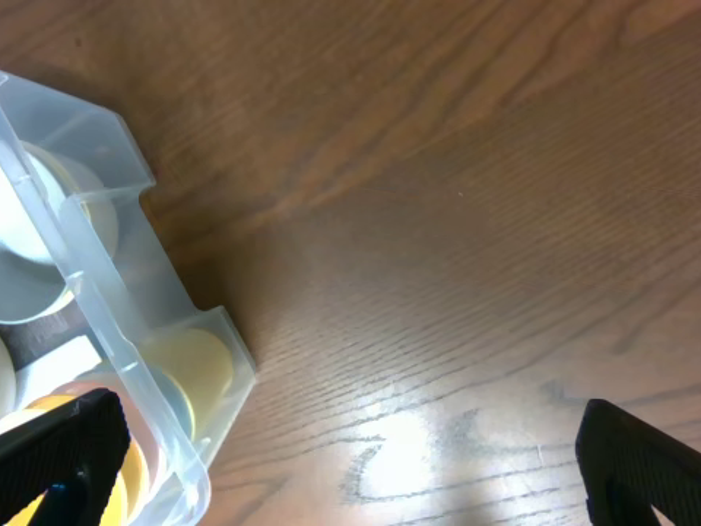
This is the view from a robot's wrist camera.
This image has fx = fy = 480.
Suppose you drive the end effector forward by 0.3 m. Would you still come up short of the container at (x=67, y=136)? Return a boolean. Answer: false
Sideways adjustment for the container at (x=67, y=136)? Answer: 0.180 m left
